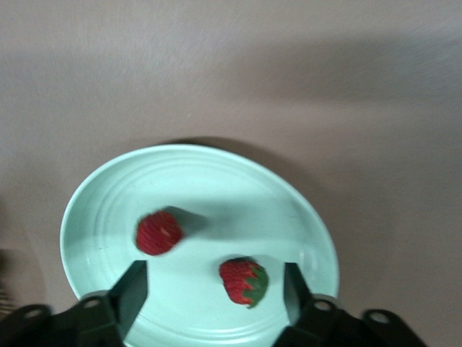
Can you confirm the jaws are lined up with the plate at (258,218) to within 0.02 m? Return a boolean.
False

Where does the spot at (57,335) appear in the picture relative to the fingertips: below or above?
Below

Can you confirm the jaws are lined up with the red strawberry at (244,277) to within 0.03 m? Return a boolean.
True

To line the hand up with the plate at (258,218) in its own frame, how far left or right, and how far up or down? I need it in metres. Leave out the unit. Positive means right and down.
(0.028, -0.031)

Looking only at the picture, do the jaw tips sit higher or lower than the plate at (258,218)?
Lower

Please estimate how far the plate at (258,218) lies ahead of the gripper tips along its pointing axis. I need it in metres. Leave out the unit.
0.032

